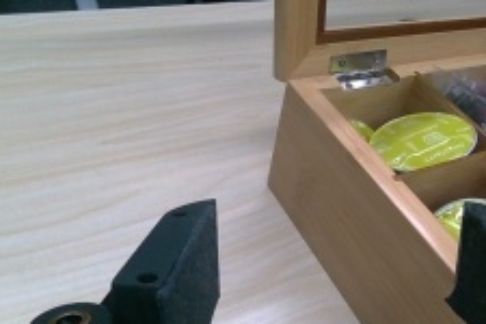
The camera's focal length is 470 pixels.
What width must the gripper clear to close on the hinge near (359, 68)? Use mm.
19 millimeters or so.
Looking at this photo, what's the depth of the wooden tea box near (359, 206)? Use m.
Looks like 0.210 meters.
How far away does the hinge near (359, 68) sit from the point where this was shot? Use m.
That's 0.259 meters.
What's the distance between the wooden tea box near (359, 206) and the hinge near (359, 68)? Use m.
Close to 0.091 meters.
